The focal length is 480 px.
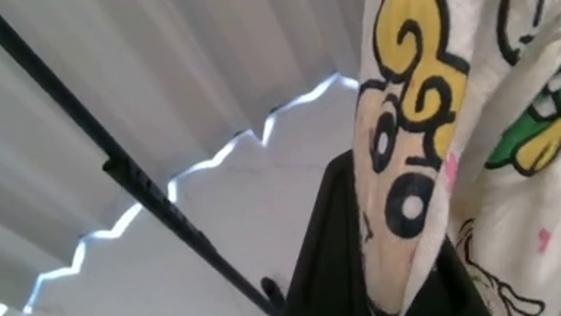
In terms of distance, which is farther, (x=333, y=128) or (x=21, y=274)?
(x=333, y=128)

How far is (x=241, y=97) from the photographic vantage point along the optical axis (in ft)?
4.432

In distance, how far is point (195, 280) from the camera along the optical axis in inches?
55.35

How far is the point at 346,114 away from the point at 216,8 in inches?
21.59

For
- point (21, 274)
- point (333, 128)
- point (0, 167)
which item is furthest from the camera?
point (333, 128)

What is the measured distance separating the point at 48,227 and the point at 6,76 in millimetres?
439

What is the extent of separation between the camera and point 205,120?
1.355m

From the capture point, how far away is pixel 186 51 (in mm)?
1222

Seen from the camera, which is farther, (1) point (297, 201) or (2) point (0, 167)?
(1) point (297, 201)

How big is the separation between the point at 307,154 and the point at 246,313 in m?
0.539

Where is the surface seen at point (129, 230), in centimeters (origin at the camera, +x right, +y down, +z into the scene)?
(-47.4, 23.2, 155.2)

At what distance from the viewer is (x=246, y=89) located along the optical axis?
1.350 m

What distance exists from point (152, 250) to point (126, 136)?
15.71 inches

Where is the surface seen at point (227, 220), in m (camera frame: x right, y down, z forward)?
(-0.161, 0.196, 1.501)

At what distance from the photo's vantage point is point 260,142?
1.471 meters

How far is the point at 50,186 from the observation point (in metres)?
1.257

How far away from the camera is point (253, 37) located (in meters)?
1.288

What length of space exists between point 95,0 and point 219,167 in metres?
0.578

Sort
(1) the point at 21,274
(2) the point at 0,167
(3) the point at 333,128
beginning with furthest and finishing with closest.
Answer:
(3) the point at 333,128
(1) the point at 21,274
(2) the point at 0,167

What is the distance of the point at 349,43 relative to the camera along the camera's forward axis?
4.637ft

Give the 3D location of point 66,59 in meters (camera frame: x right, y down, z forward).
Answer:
(-0.472, -0.218, 1.116)

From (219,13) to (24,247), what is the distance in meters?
0.810
